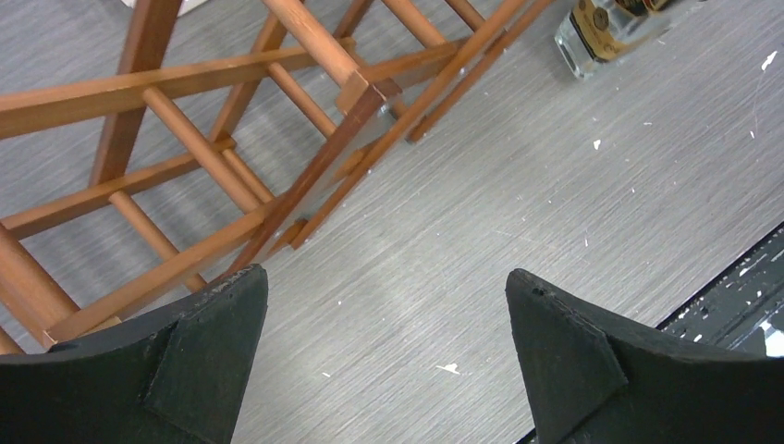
Does reaching the bottle at (606, 27) mean moving the hand left or right?
Answer: For the bottle at (606, 27), it's right.
Looking down the gripper's axis, how far ahead of the tips is the bottle at (606, 27) in mm?
Answer: 261 mm from the fingertips.
